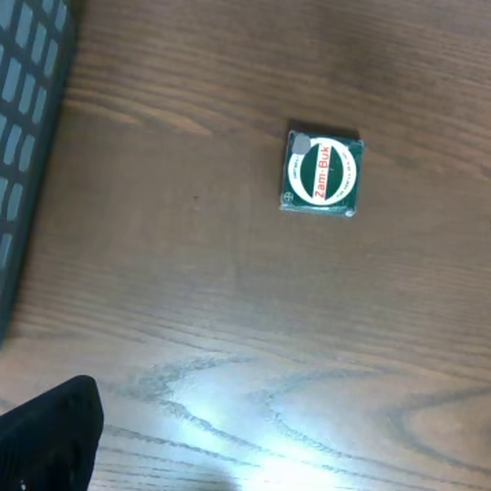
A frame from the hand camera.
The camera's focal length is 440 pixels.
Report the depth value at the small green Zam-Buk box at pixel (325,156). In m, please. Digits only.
0.363

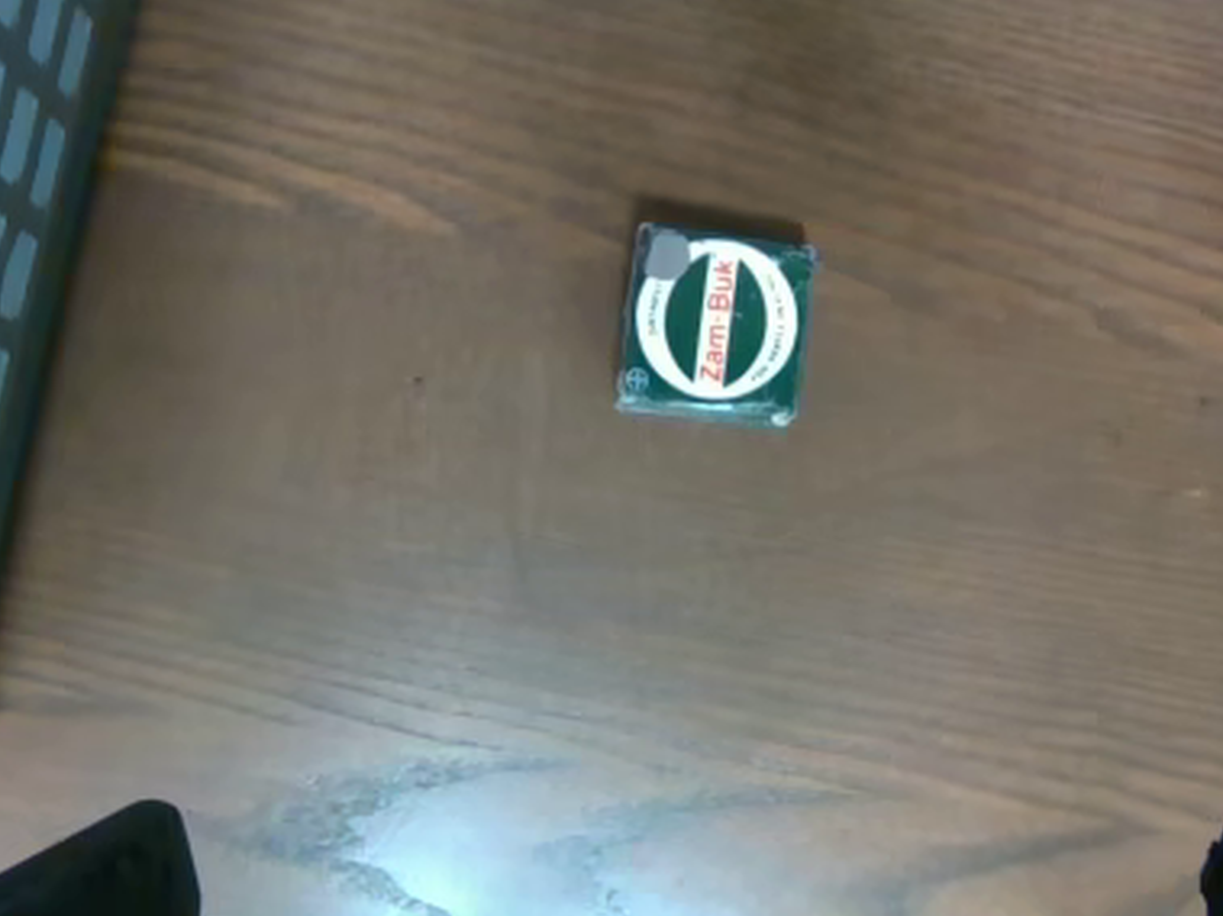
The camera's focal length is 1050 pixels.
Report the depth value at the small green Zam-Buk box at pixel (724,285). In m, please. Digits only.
0.363

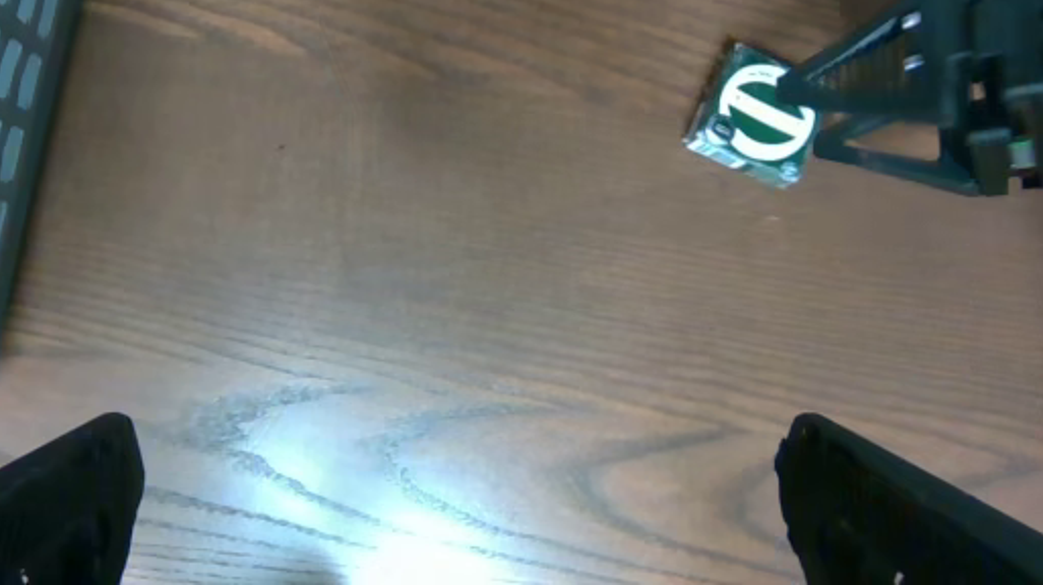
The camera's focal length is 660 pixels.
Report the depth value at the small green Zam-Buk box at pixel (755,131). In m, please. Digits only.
0.376

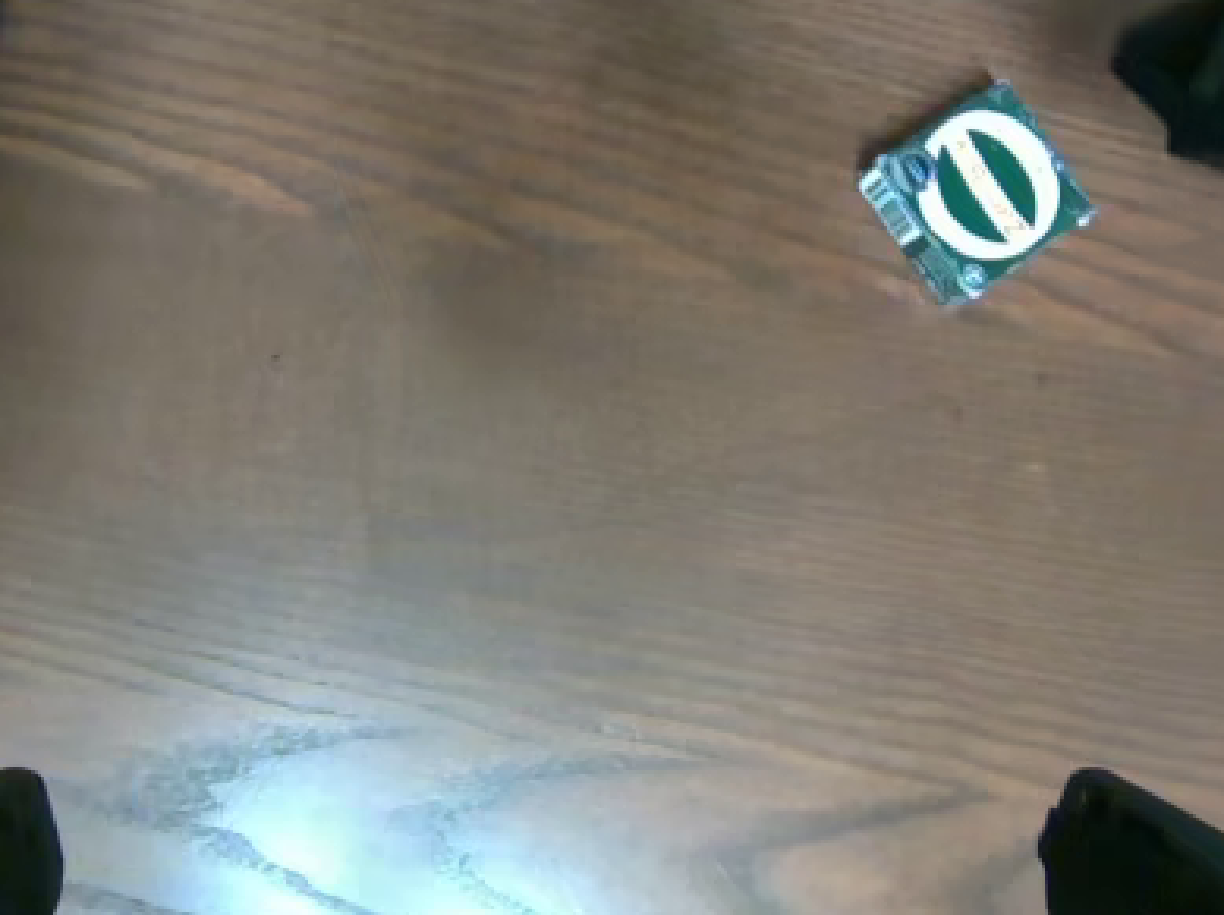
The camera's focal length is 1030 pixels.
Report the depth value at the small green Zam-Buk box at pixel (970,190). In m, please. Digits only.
0.389

